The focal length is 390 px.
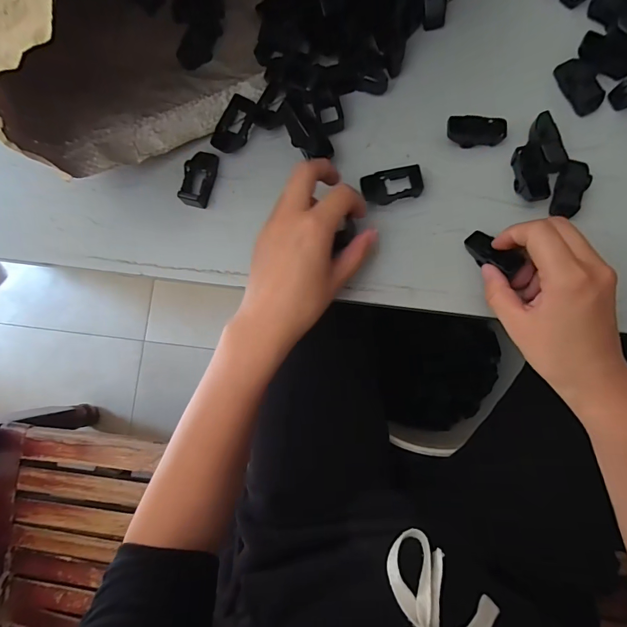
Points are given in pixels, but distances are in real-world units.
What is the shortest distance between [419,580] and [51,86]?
511 mm

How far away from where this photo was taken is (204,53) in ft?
1.180

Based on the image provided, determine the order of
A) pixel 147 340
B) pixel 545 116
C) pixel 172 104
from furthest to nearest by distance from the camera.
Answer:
pixel 147 340 → pixel 172 104 → pixel 545 116

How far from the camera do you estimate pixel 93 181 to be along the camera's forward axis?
36.4cm

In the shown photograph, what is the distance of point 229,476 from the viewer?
0.876 feet

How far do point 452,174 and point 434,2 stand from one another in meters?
0.148

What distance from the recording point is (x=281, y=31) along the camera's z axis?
334 mm

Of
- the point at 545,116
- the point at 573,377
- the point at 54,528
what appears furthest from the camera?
the point at 54,528

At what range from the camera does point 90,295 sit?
0.929 m

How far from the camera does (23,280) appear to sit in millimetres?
977

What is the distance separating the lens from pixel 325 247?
26.6 cm

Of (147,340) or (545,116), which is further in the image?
(147,340)

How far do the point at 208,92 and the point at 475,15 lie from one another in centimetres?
24.4

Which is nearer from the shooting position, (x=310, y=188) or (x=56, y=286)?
(x=310, y=188)

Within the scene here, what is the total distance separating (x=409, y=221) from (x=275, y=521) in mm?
323

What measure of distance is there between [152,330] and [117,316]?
0.279ft

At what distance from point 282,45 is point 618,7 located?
27.0 centimetres

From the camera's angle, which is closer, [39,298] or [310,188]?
[310,188]

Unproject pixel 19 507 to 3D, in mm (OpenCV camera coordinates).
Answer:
(-468, 309, 618)

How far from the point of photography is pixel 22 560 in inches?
25.07

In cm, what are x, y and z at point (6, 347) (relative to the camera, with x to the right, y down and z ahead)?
(-73.1, 8.2, 92.6)

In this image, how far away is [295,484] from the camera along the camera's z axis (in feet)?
1.353

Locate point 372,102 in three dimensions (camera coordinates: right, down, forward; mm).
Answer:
(52, -186, 342)
